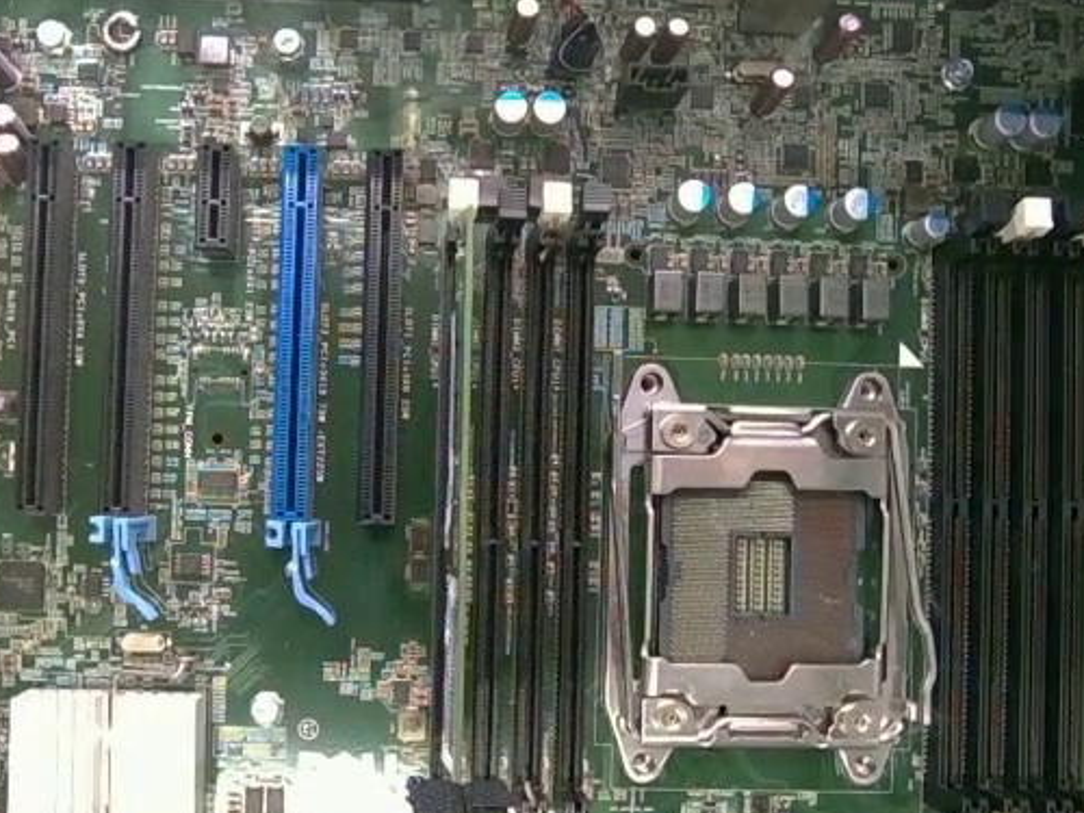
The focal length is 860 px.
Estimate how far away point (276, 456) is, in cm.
20.5
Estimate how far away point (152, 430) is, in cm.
21.2
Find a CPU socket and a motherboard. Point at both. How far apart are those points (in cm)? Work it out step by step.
CPU socket: at (764, 588), depth ≈ 21.1 cm
Motherboard: at (553, 382), depth ≈ 21.2 cm
Difference in the image plane ≈ 7.3 cm
Depth difference = 21.2 - 21.1 = 0.1 cm
Total distance = sqrt(difference in the image plane^2 + depth difference^2) = sqrt(7.3^2 + 0.1^2) = 7.3 cm
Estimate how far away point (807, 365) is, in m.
0.21
